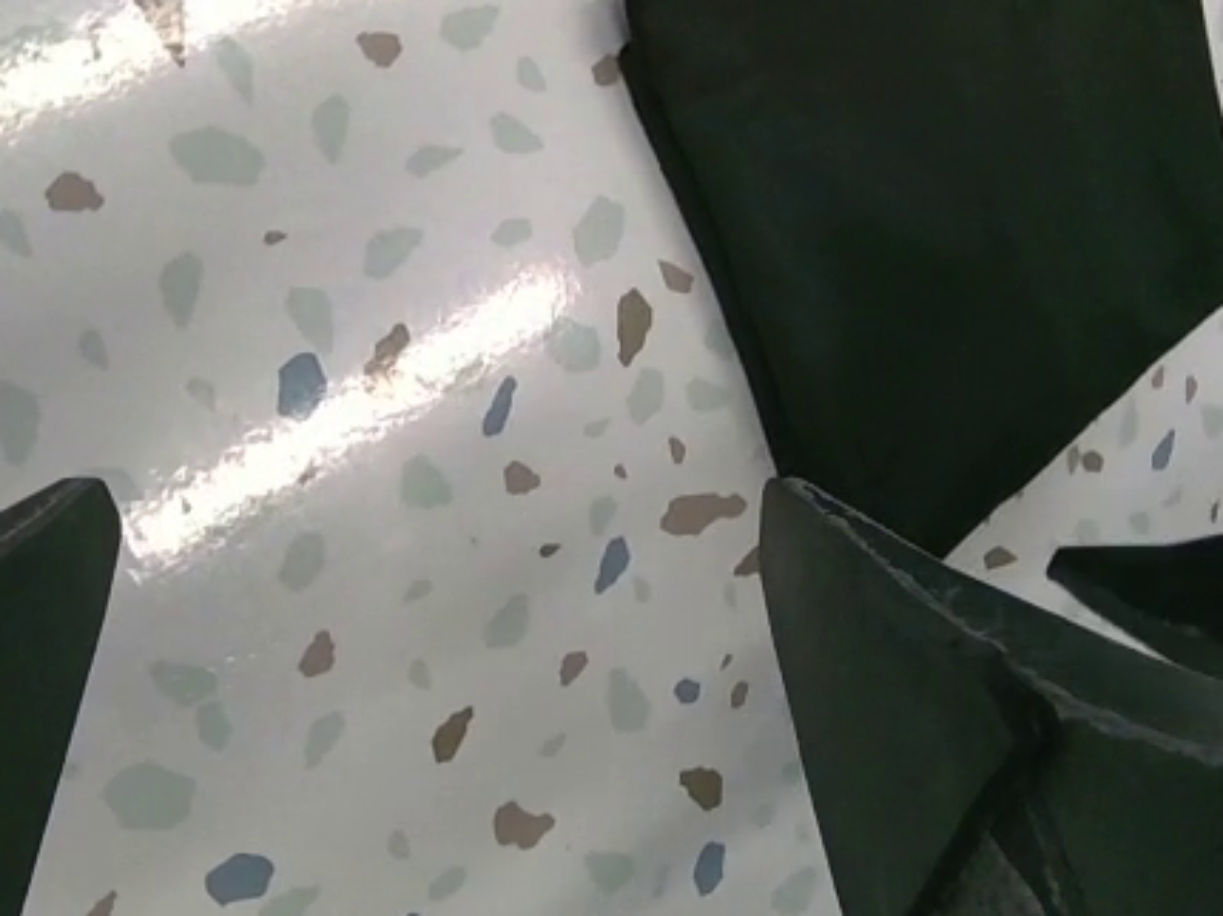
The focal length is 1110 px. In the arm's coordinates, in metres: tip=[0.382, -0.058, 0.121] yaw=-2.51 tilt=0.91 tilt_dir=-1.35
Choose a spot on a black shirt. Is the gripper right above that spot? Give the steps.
Black shirt: pixel (957, 137)
Spot straight below the gripper: (217, 409)
Gap right in the picture ≈ 0.230 m
Gap up in the picture ≈ 0.075 m
Picture right, in the arm's axes = (cos(yaw), sin(yaw)) = (cos(-2.51), sin(-2.51)) = (-0.807, -0.590)
Picture up, in the arm's axes = (-sin(yaw), cos(yaw)) = (0.590, -0.807)
Move = gap right × picture right + gap up × picture up = 0.230 × (-0.807, -0.590) + 0.075 × (0.590, -0.807) = (-0.141, -0.196) m
Target = tip + move = (0.382, -0.058) + (-0.141, -0.196) = (0.241, -0.254) m
Distance to move = √((-0.141)² + (-0.196)²) = 0.241 m
Lined up (within 0.02 m)? 0.241 ≥ 0.02, so no
